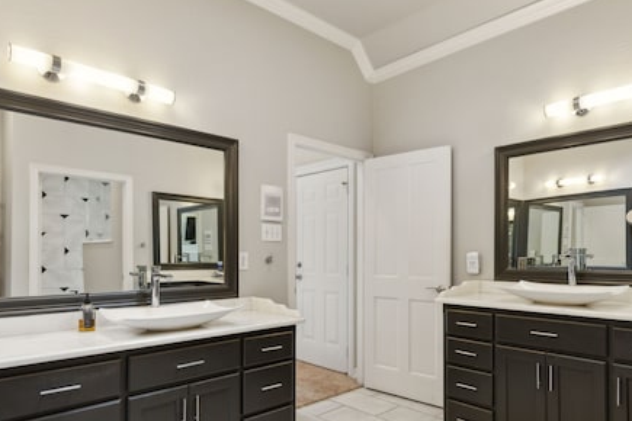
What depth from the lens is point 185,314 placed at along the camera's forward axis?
2.25 meters

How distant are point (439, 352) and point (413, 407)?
487mm

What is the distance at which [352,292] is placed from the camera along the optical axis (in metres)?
4.05

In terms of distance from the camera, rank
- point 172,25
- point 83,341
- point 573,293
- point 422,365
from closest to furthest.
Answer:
point 83,341 → point 573,293 → point 172,25 → point 422,365

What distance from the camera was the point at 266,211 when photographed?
10.6ft

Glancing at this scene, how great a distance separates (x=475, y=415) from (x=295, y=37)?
3014mm

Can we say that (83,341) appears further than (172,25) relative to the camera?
No

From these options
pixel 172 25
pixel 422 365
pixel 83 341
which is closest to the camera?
pixel 83 341

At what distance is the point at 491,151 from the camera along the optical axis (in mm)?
3263

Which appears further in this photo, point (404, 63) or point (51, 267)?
point (404, 63)

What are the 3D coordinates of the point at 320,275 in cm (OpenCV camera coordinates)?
(5, 67, 450)

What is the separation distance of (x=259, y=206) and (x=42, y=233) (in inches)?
52.5

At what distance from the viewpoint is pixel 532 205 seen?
3038 millimetres

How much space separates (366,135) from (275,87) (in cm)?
106

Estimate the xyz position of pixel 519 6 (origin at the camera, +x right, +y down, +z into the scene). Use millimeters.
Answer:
(1415, -1403, 3113)

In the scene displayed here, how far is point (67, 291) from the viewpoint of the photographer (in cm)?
235

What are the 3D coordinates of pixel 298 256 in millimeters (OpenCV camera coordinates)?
(-180, 507, 4784)

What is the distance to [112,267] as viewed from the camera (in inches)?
99.1

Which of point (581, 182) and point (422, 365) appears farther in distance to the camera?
point (422, 365)

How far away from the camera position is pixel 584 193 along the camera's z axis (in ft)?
9.18

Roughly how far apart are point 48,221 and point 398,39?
2.88m

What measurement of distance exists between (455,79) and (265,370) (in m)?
2.62

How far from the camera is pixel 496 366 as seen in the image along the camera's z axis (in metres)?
2.57
